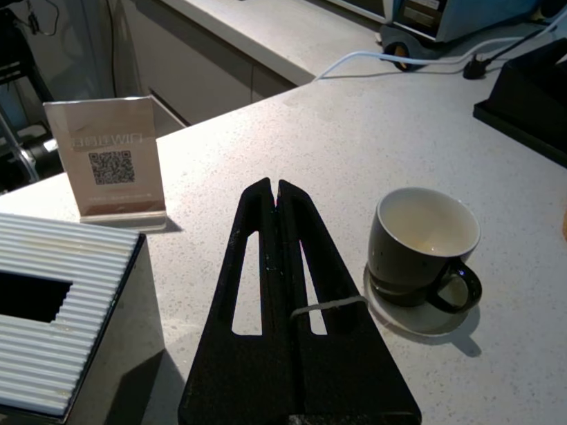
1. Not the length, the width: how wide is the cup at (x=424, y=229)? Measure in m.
0.085 m
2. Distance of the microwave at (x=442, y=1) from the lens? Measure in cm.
78.2 cm
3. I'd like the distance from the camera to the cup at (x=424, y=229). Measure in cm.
42.6 cm
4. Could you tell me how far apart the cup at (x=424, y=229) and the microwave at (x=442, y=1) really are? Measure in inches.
22.0 in
